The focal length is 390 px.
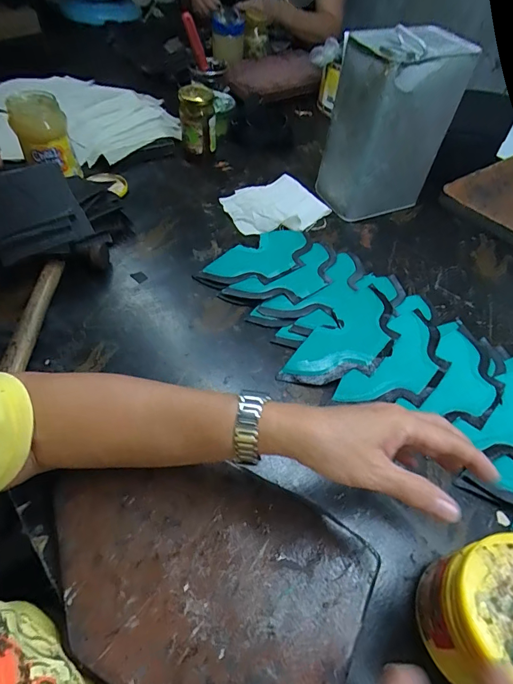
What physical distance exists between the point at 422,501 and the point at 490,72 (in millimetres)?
1254

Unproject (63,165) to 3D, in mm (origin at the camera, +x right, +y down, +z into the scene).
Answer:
(-314, -287, 637)

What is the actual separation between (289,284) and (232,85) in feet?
1.728

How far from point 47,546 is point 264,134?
2.304 feet

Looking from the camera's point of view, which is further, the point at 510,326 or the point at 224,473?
the point at 510,326

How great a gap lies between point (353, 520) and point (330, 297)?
0.263 meters

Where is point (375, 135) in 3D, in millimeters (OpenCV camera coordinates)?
(155, -269, 512)

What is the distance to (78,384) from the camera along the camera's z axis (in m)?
0.309

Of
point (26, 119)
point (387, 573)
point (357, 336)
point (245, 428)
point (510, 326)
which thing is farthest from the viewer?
point (26, 119)

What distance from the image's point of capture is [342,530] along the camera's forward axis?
0.341 meters

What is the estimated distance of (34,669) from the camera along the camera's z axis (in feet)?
0.733

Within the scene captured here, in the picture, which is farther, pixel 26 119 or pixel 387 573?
pixel 26 119

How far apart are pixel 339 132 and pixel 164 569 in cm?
57.2

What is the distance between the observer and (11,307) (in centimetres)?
50.9

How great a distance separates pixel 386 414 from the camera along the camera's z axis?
28.0 centimetres

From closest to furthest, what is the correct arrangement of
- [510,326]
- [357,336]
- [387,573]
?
[387,573], [357,336], [510,326]

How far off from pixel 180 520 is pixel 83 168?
24.28 inches

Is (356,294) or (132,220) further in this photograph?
(132,220)

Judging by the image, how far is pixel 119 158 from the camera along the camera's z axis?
704 millimetres

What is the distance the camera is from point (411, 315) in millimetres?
496

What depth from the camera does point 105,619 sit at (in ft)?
0.948

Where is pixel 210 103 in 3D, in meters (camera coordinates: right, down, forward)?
(-0.072, -0.373, 0.614)

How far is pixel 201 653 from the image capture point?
0.925 ft
